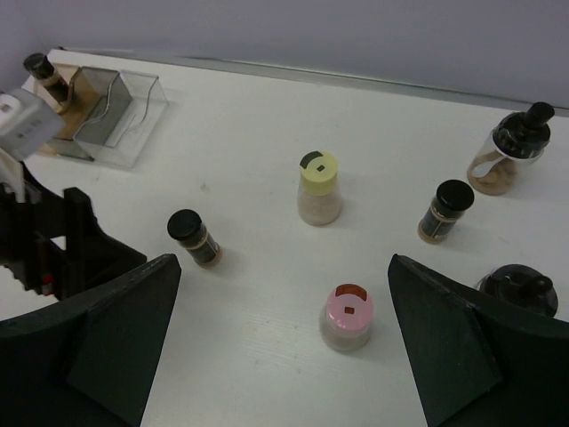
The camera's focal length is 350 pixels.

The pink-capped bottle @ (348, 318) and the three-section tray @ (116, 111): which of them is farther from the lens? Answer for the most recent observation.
The three-section tray is deeper.

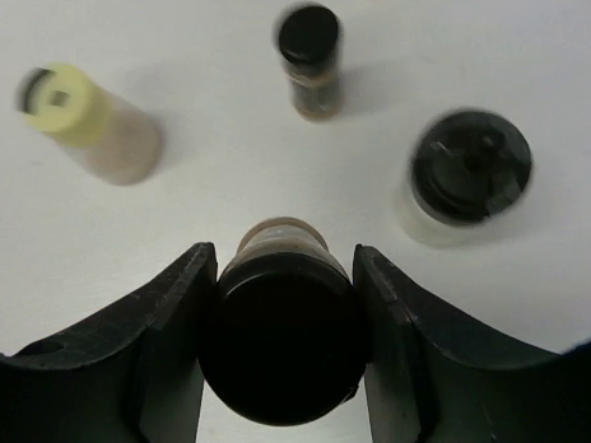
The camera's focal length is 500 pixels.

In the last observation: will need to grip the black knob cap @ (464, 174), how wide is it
I'd put it at 2.5 inches.

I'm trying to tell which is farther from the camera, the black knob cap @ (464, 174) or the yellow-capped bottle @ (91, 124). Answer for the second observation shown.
the yellow-capped bottle

